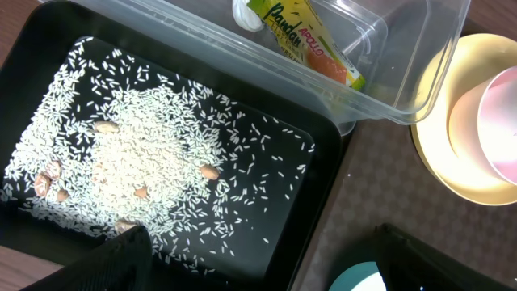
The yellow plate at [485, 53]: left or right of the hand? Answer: Right.
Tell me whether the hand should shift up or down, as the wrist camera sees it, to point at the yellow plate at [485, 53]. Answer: Up.
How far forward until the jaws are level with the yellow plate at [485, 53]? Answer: Approx. 23.5 centimeters.
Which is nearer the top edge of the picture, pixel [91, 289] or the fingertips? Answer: The fingertips.
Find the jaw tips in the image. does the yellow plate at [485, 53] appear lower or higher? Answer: Higher.
